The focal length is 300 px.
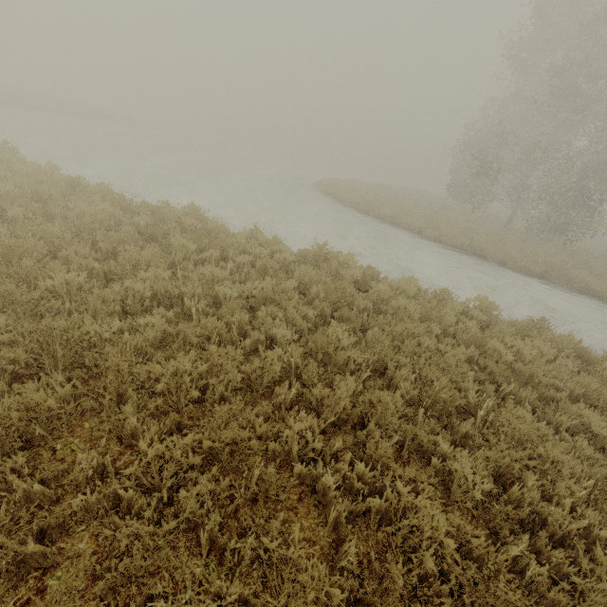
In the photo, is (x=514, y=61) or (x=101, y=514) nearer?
(x=101, y=514)

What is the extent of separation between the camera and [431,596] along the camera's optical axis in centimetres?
250

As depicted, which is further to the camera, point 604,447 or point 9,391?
point 604,447

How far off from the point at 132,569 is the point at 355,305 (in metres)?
5.55

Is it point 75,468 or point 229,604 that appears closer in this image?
point 229,604

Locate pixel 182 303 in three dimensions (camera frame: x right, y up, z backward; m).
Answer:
(-2.22, -0.01, -5.57)

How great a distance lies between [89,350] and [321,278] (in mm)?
4511

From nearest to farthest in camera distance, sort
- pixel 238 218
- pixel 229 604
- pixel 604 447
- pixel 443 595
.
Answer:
pixel 229 604 < pixel 443 595 < pixel 604 447 < pixel 238 218

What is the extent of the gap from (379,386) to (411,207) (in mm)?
20123

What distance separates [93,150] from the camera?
1872 centimetres

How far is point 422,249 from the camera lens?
46.2 feet

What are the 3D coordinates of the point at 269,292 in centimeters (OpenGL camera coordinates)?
(-62, 20, -560)

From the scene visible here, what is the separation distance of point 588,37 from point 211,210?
21576 millimetres

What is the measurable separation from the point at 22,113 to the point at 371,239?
30708 millimetres

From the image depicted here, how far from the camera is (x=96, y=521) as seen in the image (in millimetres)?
2498

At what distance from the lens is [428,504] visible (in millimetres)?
2600

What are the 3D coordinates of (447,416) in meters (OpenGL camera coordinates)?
(2.17, -1.71, -4.58)

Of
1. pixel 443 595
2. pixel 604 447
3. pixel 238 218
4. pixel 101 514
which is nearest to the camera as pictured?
pixel 443 595

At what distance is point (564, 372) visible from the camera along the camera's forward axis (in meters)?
5.96

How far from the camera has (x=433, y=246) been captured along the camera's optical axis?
49.5 ft

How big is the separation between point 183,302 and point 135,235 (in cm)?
276

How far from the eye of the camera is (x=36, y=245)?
5.37m

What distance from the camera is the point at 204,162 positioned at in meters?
24.0
